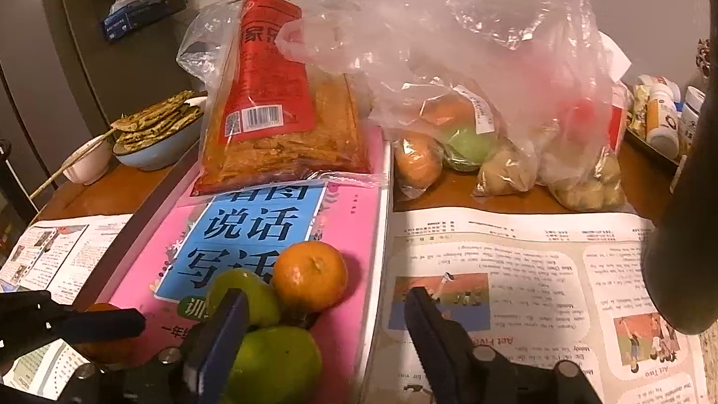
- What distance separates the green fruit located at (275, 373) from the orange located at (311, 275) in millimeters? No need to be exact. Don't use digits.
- fifty-eight millimetres
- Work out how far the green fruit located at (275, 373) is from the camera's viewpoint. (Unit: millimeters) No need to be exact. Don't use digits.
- one hundred eighteen millimetres
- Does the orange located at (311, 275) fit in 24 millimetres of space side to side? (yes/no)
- no
